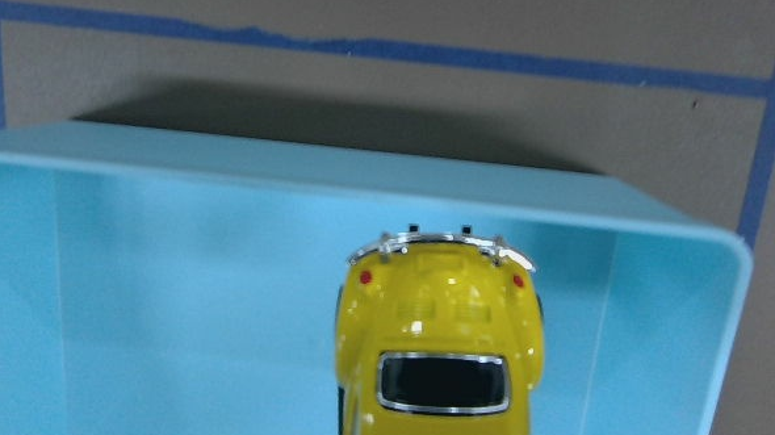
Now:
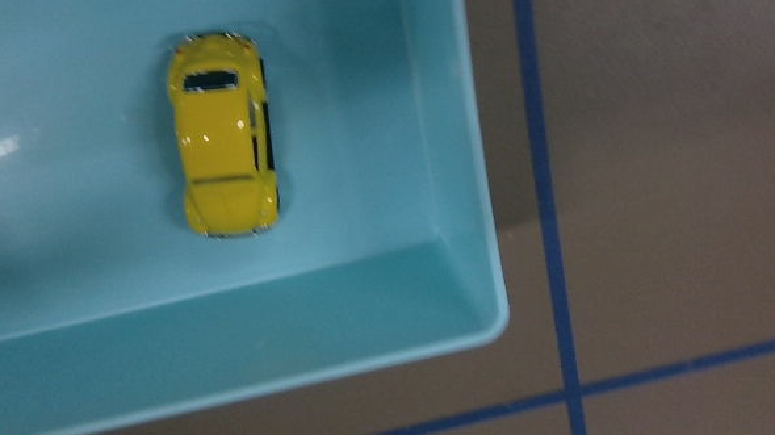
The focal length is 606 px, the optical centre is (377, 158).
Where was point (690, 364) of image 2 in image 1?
out of view
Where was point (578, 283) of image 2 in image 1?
out of view
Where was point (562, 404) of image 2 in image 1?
out of view
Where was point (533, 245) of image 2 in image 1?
out of view
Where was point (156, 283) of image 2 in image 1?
out of view
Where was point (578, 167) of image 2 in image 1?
out of view
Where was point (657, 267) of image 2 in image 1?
out of view
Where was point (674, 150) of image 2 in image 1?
out of view
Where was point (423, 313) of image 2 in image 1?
out of view
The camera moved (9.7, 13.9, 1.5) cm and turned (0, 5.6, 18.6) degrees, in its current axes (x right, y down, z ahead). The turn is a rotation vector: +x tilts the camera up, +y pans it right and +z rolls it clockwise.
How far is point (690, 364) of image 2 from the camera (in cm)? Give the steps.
Match in image 1: out of view, so can't triangulate
Depth ~ 39.4 cm
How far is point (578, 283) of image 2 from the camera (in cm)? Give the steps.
Match in image 1: out of view, so can't triangulate
Depth ~ 37.4 cm
